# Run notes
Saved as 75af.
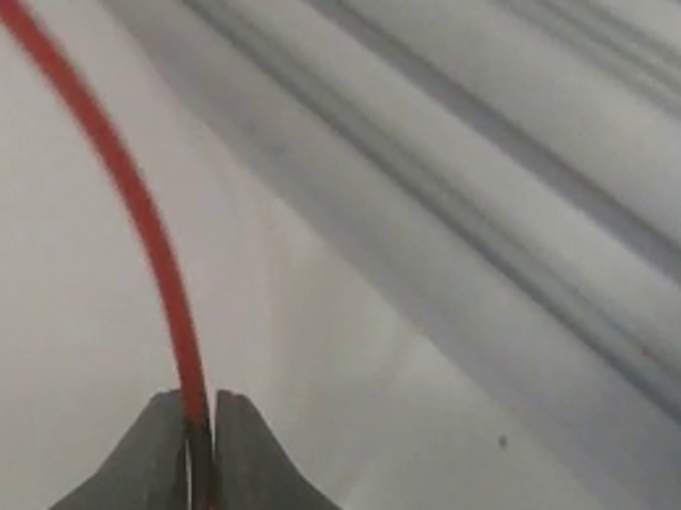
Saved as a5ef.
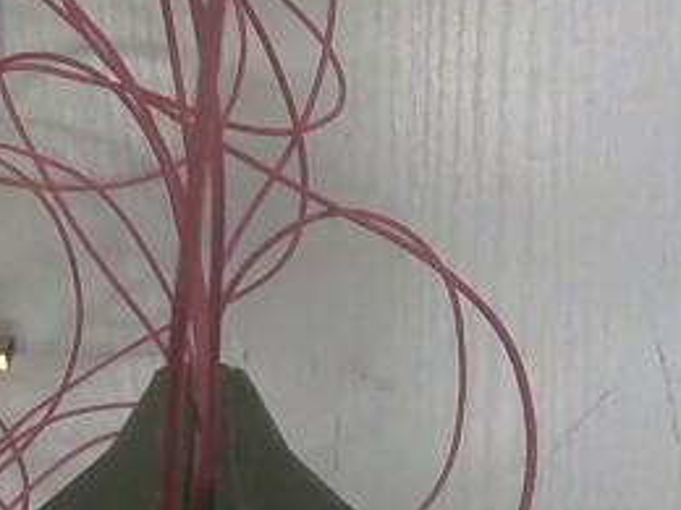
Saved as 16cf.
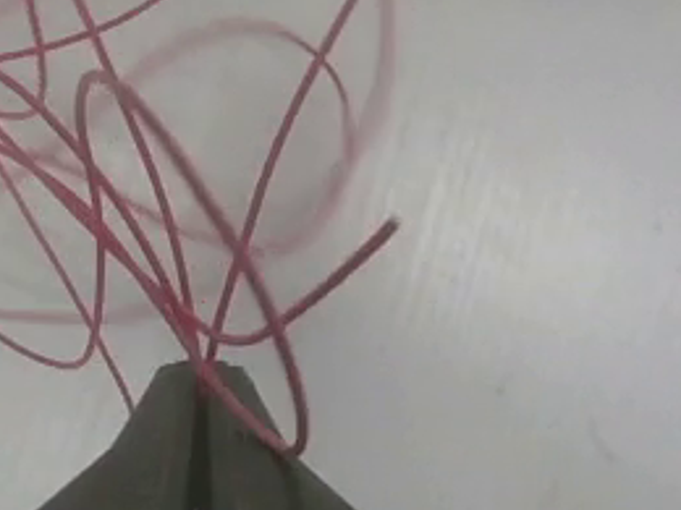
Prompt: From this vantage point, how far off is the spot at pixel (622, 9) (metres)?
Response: About 0.272 meters

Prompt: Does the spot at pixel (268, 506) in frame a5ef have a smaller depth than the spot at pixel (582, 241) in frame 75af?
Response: Yep

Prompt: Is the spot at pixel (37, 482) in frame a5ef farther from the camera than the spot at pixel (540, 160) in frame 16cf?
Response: Nope

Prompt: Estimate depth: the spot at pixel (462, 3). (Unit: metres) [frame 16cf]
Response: About 0.269 meters

